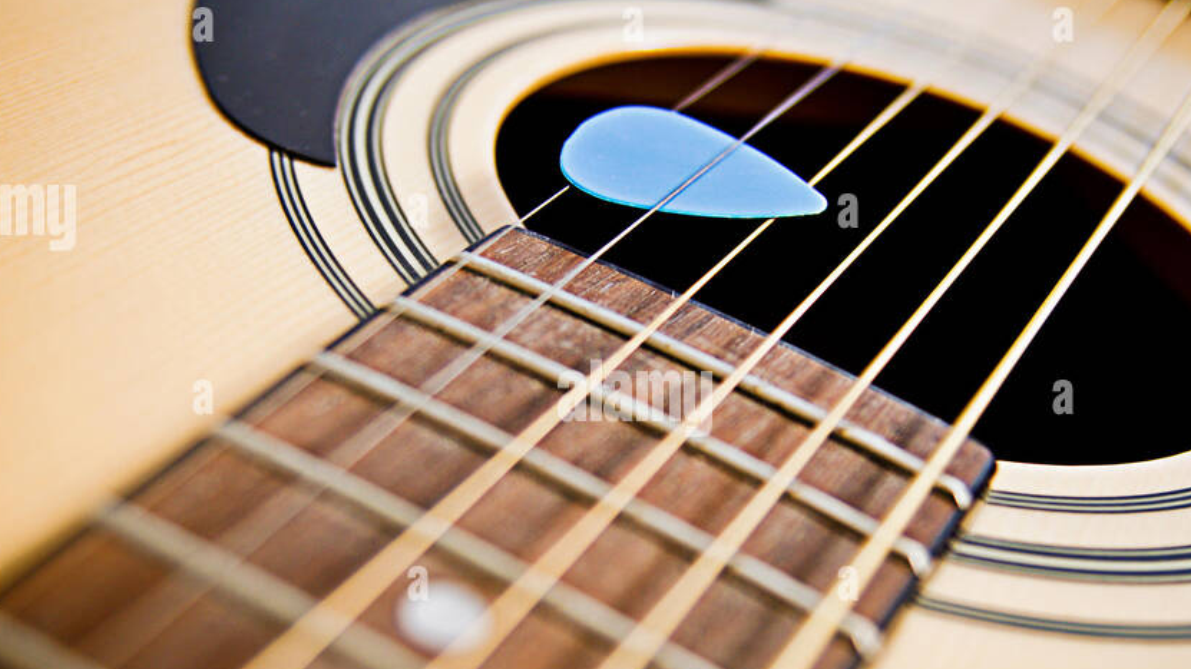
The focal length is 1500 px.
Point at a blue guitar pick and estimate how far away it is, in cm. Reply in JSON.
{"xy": [674, 158], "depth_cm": 15.7}
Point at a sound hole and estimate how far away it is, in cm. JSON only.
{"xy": [1074, 374], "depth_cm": 17.5}
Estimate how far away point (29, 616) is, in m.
0.101
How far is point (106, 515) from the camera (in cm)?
10.8
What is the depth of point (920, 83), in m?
0.188
